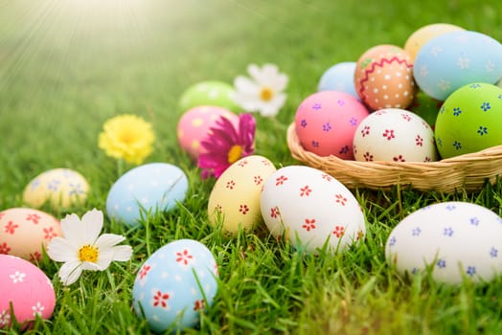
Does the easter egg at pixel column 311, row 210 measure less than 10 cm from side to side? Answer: Yes
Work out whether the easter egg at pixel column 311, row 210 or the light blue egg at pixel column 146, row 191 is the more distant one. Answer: The light blue egg
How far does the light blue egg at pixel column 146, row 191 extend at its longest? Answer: 5 cm
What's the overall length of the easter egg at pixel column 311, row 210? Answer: 6 cm
